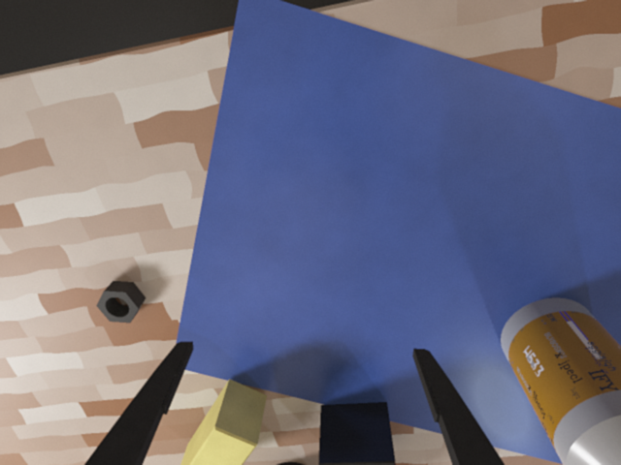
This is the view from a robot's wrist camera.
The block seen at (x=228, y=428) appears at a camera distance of 295 mm.
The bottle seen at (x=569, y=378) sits 232 mm from the camera.
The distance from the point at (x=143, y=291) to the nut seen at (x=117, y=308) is 22 mm.
